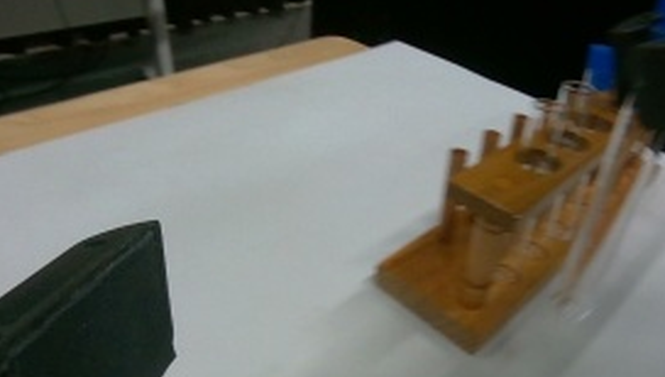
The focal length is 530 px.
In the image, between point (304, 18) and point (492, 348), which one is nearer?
point (492, 348)

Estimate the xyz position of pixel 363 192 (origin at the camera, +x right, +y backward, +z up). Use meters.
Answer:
(0.022, -0.361, -0.003)

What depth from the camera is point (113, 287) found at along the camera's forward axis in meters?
0.07

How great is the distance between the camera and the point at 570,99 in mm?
258

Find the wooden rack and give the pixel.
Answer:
[519,233]

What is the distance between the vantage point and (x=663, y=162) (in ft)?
1.35

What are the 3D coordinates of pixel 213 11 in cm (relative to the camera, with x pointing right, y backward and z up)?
(-50.1, -238.0, 75.7)

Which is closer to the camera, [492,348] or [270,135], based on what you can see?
[492,348]

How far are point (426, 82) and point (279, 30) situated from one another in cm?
203.6

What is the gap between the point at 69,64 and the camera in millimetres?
1999

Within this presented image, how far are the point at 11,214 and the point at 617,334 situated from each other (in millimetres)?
350

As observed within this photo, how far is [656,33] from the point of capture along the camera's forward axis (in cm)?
13.2

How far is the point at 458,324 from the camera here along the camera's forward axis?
24.9cm

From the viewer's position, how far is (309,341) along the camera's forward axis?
25.5cm

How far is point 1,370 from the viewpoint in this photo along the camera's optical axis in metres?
0.06

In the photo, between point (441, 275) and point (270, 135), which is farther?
point (270, 135)

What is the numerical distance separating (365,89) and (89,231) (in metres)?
0.27

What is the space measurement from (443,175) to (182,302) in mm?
203
